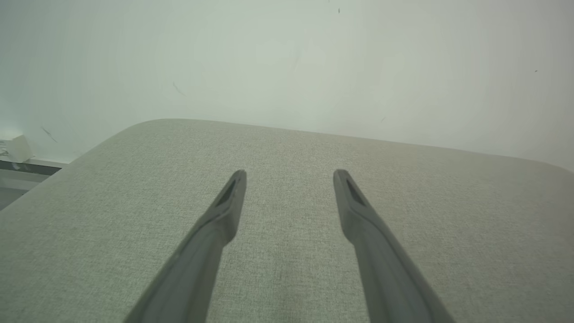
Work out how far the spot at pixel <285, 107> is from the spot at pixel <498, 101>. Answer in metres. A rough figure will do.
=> Straight line: 0.61 m.
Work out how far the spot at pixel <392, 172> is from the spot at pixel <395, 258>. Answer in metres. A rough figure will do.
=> Straight line: 0.31 m.
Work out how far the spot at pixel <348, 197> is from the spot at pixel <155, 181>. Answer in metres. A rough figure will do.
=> Straight line: 0.27 m.
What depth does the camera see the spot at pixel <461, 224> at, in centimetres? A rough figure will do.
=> 26 cm from the camera.
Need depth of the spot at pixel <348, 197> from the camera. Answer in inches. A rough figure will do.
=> Approximately 3 in.
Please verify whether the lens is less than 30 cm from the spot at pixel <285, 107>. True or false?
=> False
